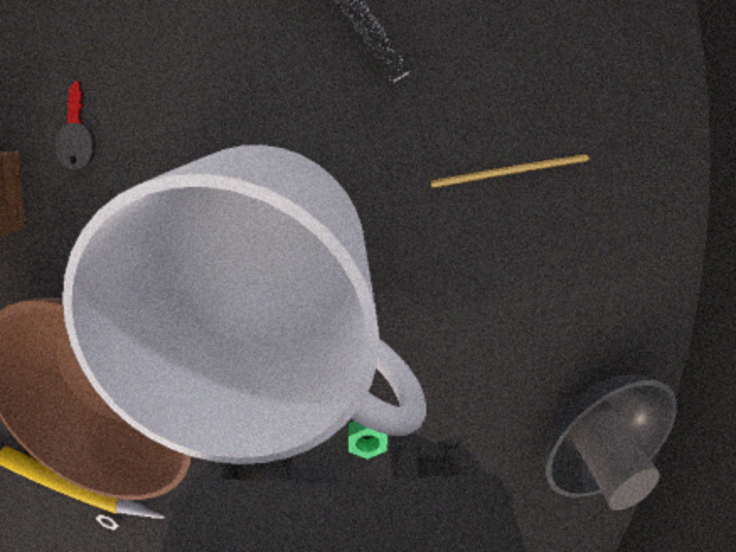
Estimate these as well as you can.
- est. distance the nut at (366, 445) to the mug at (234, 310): 10 cm
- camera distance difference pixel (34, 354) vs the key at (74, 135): 3 cm
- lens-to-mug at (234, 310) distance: 18 cm
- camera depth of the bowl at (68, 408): 20 cm
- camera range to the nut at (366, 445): 22 cm
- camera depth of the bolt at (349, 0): 13 cm
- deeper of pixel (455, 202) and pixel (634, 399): pixel (634, 399)
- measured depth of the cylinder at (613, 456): 17 cm
